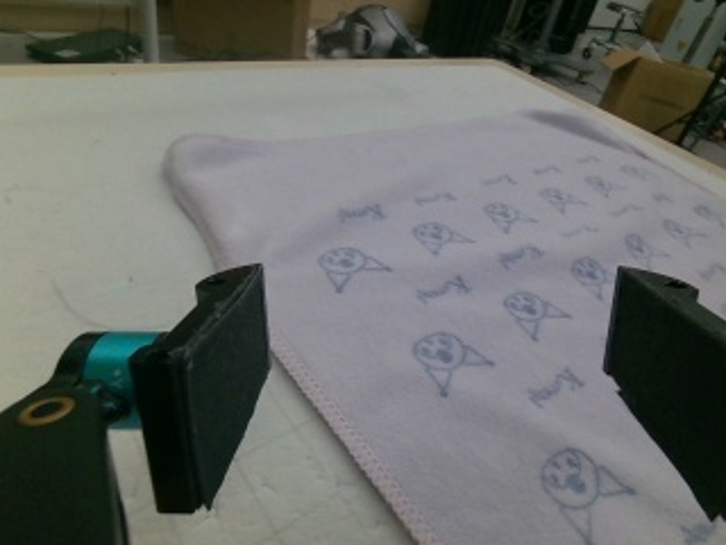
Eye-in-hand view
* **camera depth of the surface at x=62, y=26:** 2003 millimeters.
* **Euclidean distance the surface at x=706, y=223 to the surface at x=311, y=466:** 322 millimeters.
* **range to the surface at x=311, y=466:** 142 millimeters.
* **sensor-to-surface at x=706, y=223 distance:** 324 millimeters.
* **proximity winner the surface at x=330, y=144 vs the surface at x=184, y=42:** The surface at x=330, y=144.
